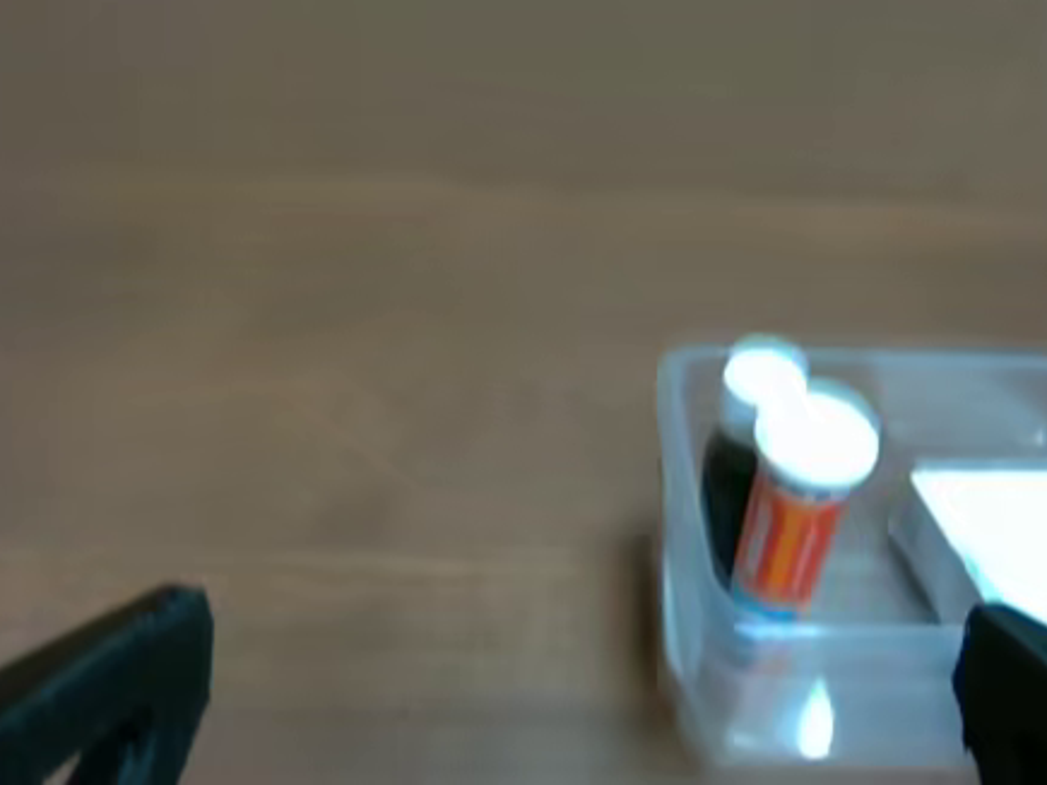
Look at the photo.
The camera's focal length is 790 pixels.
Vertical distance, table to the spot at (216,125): 1.5 inches.
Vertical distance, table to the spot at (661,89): 3.2 inches.
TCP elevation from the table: 7.9 inches.
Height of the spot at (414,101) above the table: 2.5 inches.
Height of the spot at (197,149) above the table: 0.7 inches.
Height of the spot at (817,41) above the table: 4.8 inches.
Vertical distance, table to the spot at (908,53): 4.6 inches.
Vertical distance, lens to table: 11.2 inches.
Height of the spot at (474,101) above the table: 2.6 inches.
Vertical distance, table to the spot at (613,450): 0.0 inches.
